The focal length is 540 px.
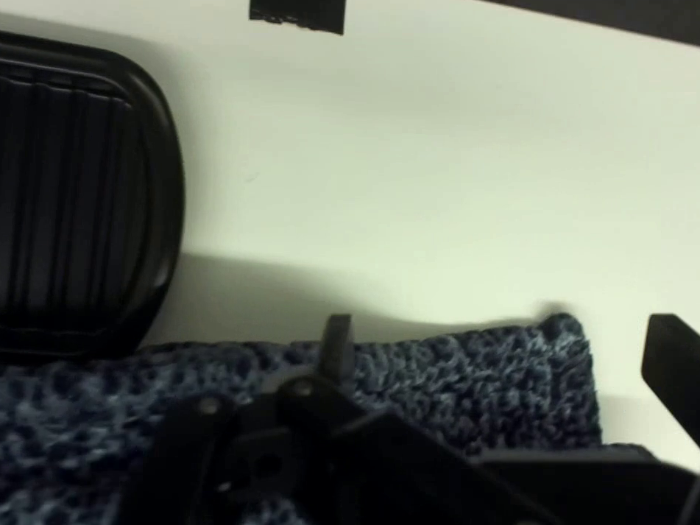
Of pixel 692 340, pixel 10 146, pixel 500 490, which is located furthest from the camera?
pixel 10 146

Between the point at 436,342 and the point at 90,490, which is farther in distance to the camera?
the point at 436,342

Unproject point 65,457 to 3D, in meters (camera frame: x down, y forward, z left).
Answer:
(0.077, 0.221, 0.111)

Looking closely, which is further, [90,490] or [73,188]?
[73,188]

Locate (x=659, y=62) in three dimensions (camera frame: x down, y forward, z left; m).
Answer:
(-0.117, 0.302, -0.180)

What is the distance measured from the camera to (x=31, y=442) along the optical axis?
219 millimetres

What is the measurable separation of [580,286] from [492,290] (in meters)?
0.06

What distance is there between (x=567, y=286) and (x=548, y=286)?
0.040 ft

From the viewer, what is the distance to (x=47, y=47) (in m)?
0.26

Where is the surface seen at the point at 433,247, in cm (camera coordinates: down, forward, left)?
(-0.9, 29.8, -4.6)

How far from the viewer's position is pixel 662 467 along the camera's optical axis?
0.295 ft

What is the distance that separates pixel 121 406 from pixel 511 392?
0.20 metres

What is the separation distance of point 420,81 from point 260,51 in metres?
0.08

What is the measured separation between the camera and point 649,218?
310 millimetres

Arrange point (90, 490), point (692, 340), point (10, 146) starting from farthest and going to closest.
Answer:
point (10, 146) → point (90, 490) → point (692, 340)

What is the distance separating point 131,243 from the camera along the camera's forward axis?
0.28 metres

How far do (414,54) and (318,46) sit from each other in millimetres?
51

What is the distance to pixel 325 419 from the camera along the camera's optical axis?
0.10 meters

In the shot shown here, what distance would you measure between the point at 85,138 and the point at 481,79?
8.05 inches

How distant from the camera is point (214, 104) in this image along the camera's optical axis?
0.923ft

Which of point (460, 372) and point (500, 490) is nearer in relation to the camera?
point (500, 490)

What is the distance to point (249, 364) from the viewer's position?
0.779 feet

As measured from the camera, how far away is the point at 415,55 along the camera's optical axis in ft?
0.94
